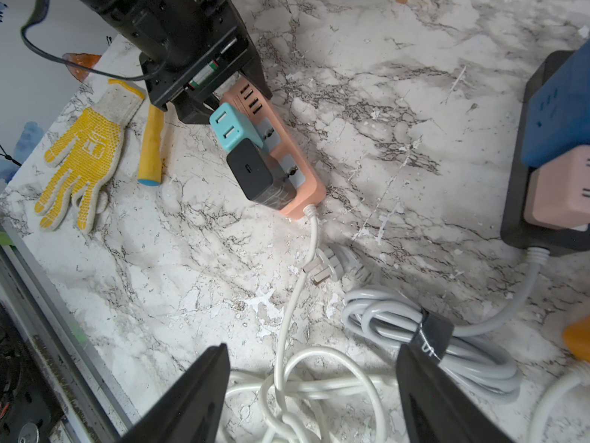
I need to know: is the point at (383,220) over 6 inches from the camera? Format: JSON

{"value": true}

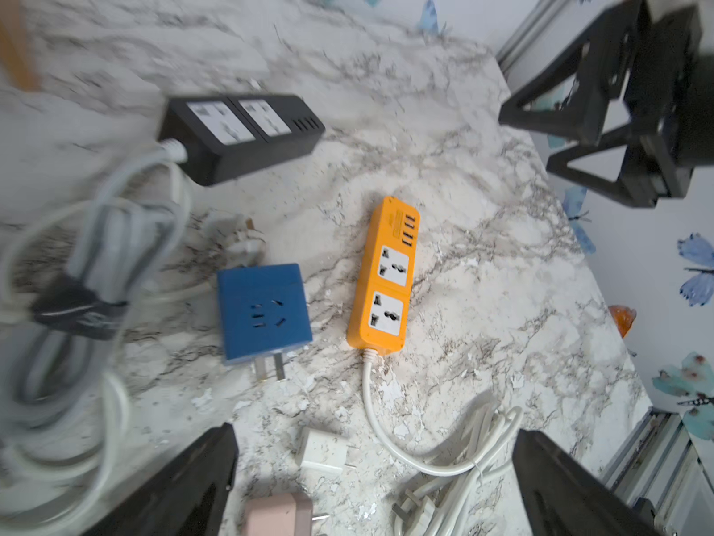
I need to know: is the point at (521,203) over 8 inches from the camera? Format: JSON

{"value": true}

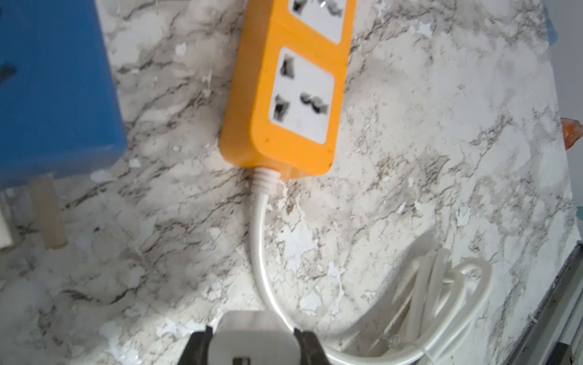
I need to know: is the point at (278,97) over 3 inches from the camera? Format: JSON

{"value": true}

